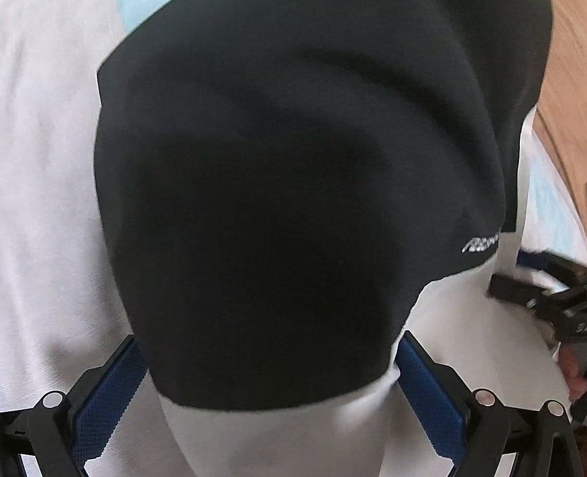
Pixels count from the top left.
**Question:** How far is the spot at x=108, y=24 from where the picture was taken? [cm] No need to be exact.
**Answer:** 16

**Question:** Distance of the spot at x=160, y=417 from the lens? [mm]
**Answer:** 114

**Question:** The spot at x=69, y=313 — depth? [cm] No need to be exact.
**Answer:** 11

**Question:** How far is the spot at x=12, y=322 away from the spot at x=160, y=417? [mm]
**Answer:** 86

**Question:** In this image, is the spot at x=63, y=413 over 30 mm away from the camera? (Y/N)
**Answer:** Y

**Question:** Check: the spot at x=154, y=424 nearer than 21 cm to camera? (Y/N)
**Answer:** Y

